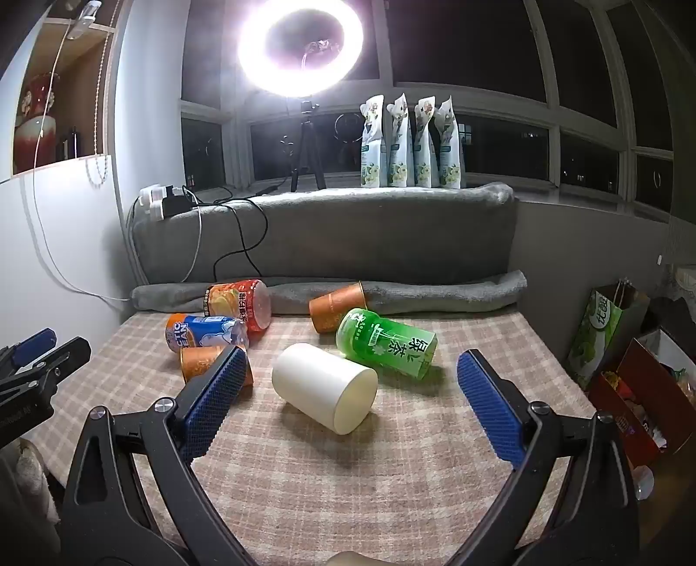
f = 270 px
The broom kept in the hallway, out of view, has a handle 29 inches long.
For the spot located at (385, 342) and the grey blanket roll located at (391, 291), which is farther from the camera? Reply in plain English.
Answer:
The grey blanket roll, by depth.
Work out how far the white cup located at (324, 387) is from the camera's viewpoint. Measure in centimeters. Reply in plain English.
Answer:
Its depth is about 22.6 centimetres.
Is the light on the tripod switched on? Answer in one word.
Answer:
Yes
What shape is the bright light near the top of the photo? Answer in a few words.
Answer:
A round ring
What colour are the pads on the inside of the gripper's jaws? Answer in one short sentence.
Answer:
The pads are blue.
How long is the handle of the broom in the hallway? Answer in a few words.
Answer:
29 inches
